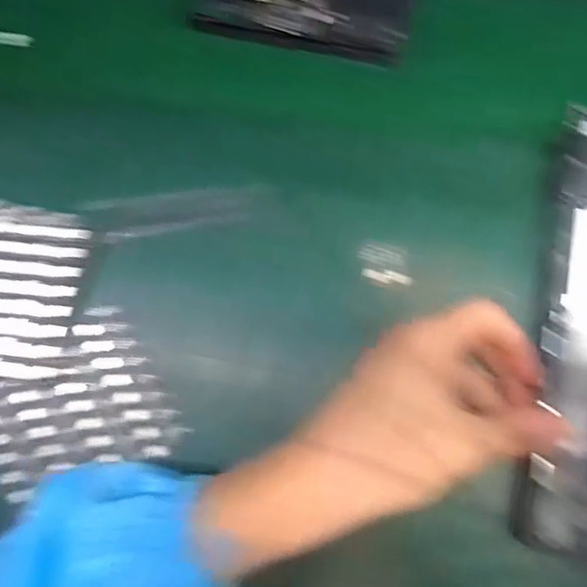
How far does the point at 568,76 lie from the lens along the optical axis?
584 millimetres

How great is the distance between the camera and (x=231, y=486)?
28.6 centimetres

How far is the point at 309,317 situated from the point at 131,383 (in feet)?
0.63

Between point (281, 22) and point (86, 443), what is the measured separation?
0.949ft

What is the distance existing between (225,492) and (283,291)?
0.790ft

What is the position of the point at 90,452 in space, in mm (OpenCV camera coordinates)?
(-113, 89, 370)

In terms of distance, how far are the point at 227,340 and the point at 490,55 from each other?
0.44 meters

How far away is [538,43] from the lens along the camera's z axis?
1.935 feet

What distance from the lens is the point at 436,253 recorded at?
26.70 inches

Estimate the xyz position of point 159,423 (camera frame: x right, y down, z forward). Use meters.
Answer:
(-0.075, 0.074, 0.365)

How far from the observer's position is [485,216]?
65.5 centimetres

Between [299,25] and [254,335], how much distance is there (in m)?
0.25

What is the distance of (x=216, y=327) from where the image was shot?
47.9 cm

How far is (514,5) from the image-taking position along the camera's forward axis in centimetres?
58.6

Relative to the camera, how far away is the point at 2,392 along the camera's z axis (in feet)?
1.25

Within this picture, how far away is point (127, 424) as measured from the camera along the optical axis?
0.36m

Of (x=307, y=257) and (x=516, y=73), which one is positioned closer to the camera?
(x=307, y=257)

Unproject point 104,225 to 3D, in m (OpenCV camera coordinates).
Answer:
(-0.116, -0.046, 0.382)

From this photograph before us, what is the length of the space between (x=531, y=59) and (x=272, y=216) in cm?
37.0
